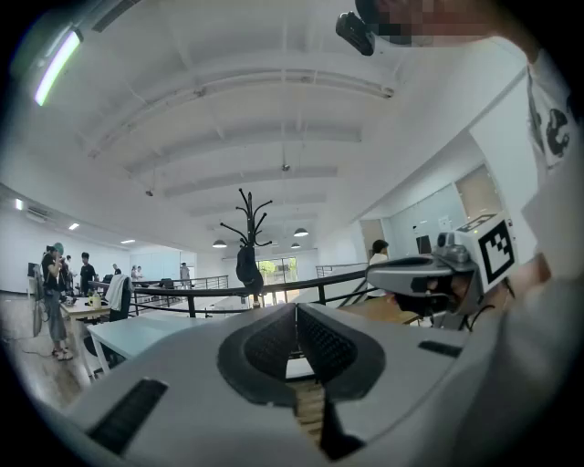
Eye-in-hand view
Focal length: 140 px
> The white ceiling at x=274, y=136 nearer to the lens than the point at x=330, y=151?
yep
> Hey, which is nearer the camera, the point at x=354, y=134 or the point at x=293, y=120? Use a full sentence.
Of the two, the point at x=354, y=134 and the point at x=293, y=120, the one nearest the camera is the point at x=293, y=120.
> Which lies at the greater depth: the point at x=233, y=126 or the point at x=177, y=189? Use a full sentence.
Ranking the point at x=233, y=126 and the point at x=177, y=189 by depth, the farther comes out as the point at x=177, y=189.
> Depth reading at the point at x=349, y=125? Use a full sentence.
The point at x=349, y=125 is at a depth of 2.31m.
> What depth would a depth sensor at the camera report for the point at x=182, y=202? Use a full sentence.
Seen from the camera, the point at x=182, y=202 lies at a depth of 3.94m.
